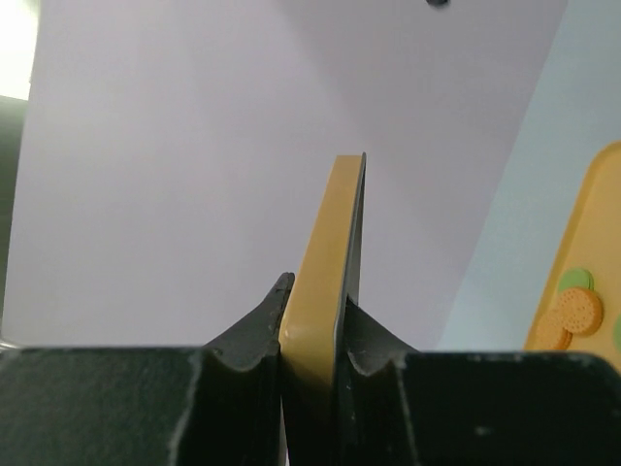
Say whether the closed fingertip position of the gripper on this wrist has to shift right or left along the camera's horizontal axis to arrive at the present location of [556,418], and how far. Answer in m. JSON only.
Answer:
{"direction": "right", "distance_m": 0.021}

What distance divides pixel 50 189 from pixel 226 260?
0.384 m

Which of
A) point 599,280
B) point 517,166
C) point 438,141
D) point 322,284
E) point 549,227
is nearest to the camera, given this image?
point 322,284

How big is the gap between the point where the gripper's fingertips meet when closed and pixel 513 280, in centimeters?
49.8

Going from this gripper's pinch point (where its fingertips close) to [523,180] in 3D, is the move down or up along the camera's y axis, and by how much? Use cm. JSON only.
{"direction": "up", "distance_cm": 10.8}

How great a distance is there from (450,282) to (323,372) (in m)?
0.721

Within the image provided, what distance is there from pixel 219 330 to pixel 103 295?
26.0 centimetres

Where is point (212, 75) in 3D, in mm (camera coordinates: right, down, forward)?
(-186, -295, 693)

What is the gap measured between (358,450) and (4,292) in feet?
3.360

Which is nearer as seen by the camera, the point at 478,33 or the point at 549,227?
the point at 549,227

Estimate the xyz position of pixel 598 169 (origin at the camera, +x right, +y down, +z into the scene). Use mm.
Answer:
(323, -76, 426)

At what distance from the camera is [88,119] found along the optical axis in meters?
0.723

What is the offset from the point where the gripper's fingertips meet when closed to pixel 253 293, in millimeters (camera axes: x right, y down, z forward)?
(-121, 100, 626)

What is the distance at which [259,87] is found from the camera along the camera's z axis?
694 millimetres

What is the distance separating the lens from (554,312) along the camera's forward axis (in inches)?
16.40

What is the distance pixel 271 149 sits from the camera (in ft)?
2.346

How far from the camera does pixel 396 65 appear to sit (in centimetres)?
67.6

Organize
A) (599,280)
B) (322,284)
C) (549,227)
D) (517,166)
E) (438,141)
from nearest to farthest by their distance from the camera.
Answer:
(322,284) < (599,280) < (549,227) < (517,166) < (438,141)

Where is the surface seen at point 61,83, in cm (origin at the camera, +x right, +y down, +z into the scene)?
(-48.0, -28.9, 71.3)

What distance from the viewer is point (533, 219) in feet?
1.785

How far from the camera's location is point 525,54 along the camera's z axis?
0.660 meters

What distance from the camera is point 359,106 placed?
2.272ft

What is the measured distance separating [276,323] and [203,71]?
0.709 m

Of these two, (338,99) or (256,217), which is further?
(256,217)

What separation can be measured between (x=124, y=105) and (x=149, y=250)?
0.285m

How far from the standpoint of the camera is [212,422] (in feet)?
0.145

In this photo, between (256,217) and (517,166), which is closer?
(517,166)
